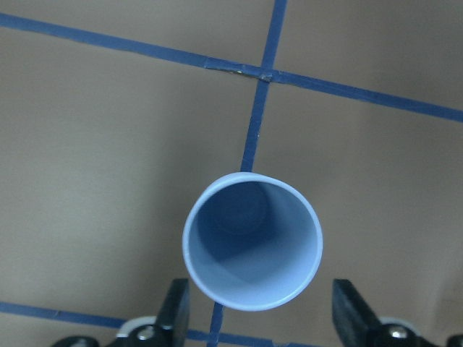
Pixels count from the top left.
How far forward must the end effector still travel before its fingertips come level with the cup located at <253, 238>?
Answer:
Approximately 12.1cm.
